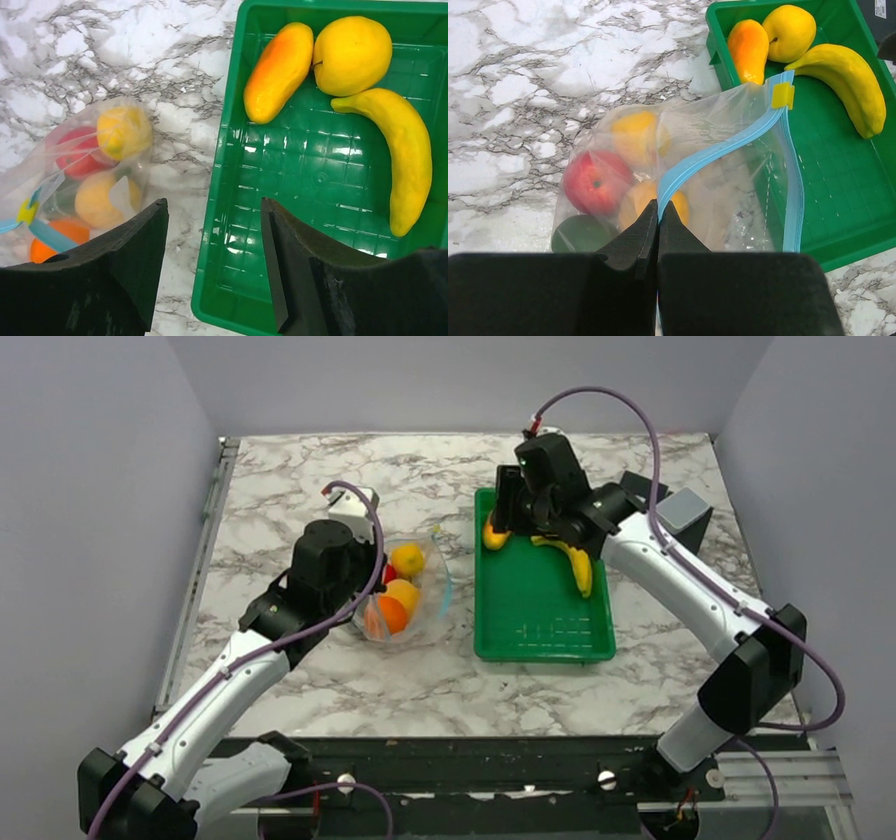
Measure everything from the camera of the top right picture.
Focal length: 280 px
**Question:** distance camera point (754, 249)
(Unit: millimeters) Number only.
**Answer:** 362

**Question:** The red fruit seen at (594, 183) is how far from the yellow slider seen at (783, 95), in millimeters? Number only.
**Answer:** 201

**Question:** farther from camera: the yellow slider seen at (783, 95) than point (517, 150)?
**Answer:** no

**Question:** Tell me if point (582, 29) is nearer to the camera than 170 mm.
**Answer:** no

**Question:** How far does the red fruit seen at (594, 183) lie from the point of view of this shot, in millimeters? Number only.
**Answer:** 283

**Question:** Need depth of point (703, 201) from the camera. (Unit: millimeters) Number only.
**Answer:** 367

